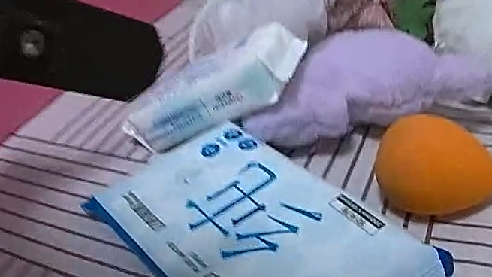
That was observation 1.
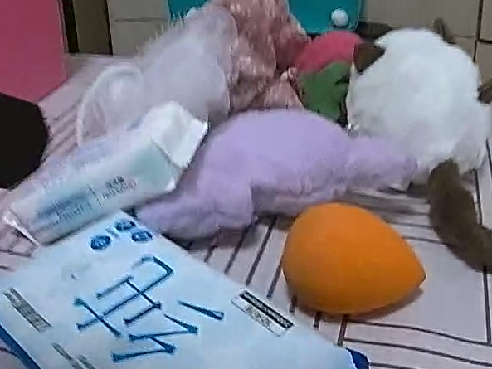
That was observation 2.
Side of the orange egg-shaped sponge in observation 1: right.
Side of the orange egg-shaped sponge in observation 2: right.
